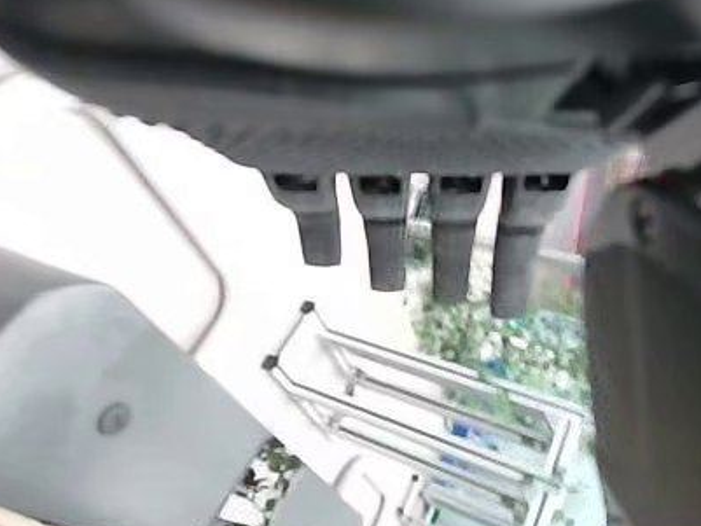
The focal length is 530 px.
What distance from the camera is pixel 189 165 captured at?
897mm

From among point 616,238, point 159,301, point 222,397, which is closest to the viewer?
point 616,238

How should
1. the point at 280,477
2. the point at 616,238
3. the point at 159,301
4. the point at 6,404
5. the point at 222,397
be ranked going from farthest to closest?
the point at 159,301 → the point at 280,477 → the point at 222,397 → the point at 6,404 → the point at 616,238

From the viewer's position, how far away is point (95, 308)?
0.333 m

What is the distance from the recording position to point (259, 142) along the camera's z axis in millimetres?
76

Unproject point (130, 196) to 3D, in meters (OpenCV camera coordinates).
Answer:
(-0.304, -0.088, 0.807)

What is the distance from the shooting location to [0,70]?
2.156 feet

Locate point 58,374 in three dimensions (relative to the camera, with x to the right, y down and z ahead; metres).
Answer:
(-0.168, 0.066, 0.322)

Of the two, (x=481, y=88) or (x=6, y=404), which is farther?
(x=6, y=404)

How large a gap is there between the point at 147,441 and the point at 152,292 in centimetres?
51.2

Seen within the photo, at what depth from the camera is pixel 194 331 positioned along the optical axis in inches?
37.34

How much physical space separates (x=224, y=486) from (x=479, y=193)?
438mm

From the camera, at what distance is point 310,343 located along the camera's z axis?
122.5cm

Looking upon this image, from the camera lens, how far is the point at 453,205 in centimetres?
12.0

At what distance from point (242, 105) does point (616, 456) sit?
0.066 meters

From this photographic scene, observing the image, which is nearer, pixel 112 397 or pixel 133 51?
pixel 133 51

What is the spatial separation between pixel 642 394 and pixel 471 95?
0.130 feet

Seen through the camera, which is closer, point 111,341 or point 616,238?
point 616,238

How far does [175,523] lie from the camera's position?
427mm

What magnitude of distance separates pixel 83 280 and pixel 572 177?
0.996 feet

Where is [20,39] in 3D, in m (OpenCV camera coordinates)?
(-0.037, -0.025, 0.070)

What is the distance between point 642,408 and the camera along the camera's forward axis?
59mm

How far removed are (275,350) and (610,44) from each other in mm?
1140
